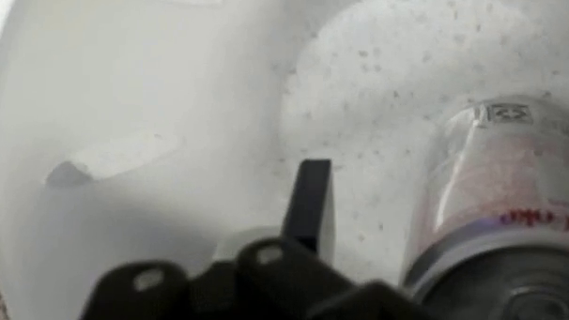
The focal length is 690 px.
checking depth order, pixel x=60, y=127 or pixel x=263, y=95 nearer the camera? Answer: Pixel x=60, y=127.
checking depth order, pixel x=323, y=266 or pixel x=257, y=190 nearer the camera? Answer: Pixel x=323, y=266.
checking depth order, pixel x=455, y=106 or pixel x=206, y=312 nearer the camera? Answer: Pixel x=206, y=312.
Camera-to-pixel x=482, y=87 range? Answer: 8.7 inches.
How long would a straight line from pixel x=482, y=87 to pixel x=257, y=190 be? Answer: 3.3 inches.
